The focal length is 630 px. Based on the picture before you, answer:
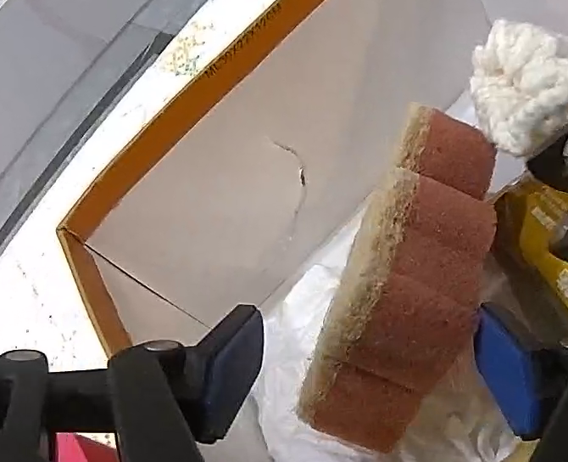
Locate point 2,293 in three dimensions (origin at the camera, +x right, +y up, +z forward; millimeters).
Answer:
(-203, -48, 424)

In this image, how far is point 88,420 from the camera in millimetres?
91

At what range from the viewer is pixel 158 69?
1.507ft

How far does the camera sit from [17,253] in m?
0.439

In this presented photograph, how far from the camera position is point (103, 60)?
1.537 m

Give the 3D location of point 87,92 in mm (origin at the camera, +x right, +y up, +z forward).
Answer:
(-496, 334, 1502)

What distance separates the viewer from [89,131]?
1.397 m

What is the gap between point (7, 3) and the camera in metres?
1.364

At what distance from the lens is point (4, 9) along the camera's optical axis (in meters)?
1.366

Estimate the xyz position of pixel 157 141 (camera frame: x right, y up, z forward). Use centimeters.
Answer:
(-4.6, 3.2, 22.5)

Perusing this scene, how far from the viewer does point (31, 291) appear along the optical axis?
40.2 centimetres

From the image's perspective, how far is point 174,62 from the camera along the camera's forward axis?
45.3cm
